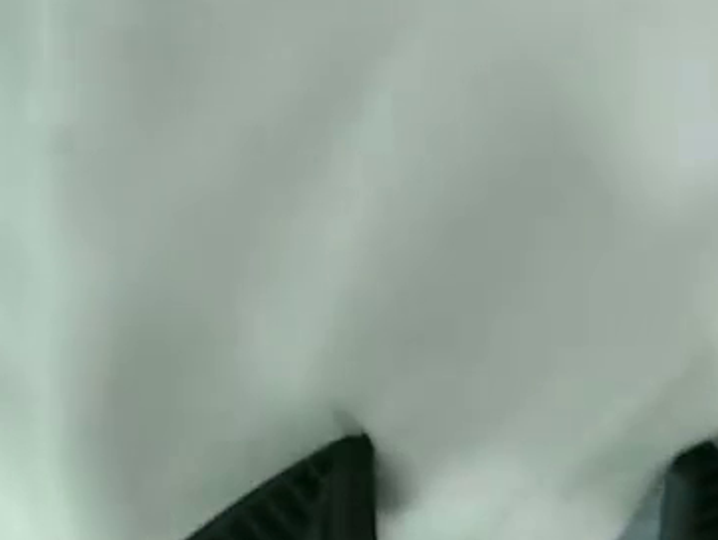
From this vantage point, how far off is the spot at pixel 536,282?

13.0cm from the camera.

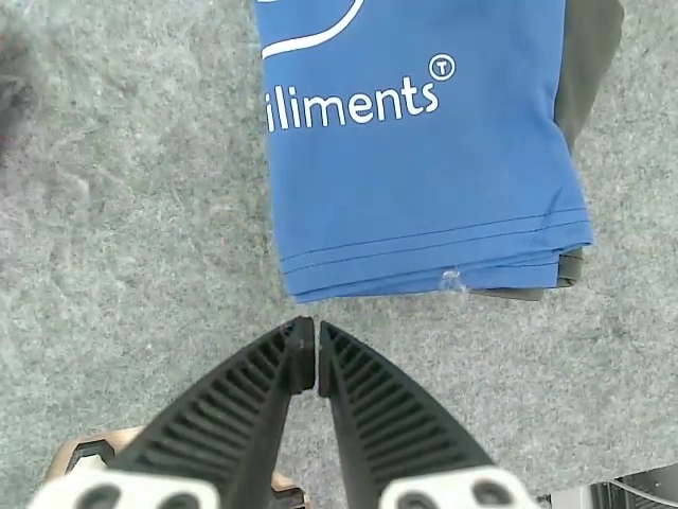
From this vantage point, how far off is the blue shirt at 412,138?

22.9cm from the camera.

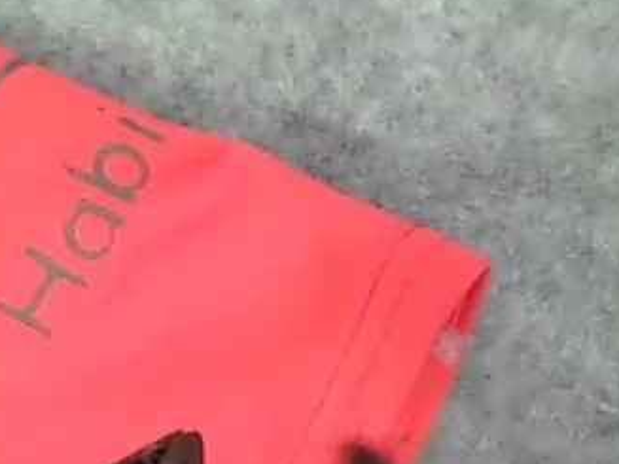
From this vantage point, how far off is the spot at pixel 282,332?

20.6cm from the camera.

